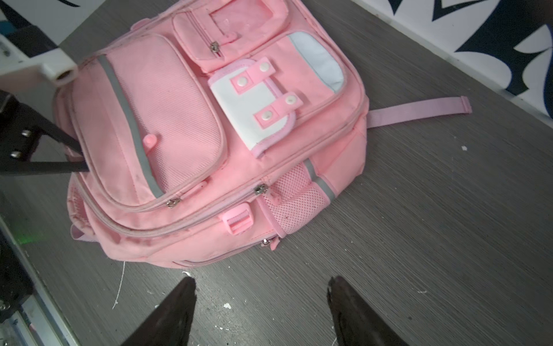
Taking depth into account, what's the distance between the pink buckle at 238,223 and point 168,287? (in centimeters) A rough figure will do.

Best guess: 18 centimetres.

I'd like to know which is nearer the camera: the pink buckle at 238,223 or the loose strap at 419,110.

The pink buckle sits closer.

Of point 217,265 and point 170,129, which one is farther from the camera?

Point 217,265 is deeper.

Which of point 407,243 and point 103,162 is at the greater distance from the camera?

point 407,243

Which lies at the greater depth: point 168,287 or point 118,162?

Farther: point 168,287

Please tell me the depth of point 113,287 as seen from the camera. (in centimeters) A rough figure will do.

It's roughly 30 centimetres from the lens.

